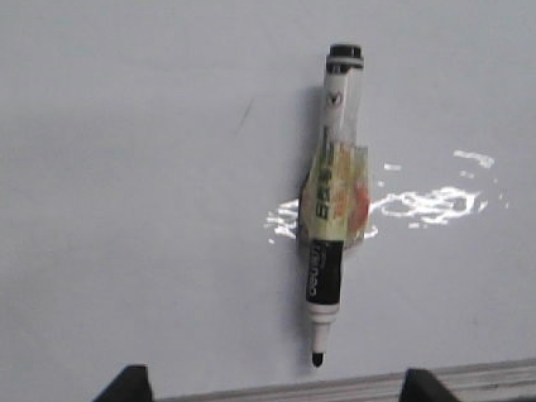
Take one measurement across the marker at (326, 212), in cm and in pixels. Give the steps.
Actual span ~ 12.8 cm
Edge pixels: (312, 356), (343, 44)
Apparent span = sqrt((343 - 312)**2 + (356 - 44)**2) = 314 px
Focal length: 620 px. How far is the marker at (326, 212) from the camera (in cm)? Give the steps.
Distance from the camera = focal length * actual span / apparent span = 620 * 12.8 / 314 = 25.3 cm
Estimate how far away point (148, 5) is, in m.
0.264
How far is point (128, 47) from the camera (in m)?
0.265
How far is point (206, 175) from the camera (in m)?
0.272
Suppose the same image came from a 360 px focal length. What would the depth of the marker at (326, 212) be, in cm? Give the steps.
Distance from the camera = focal length * actual span / apparent span = 360 * 12.8 / 314 = 14.7 cm
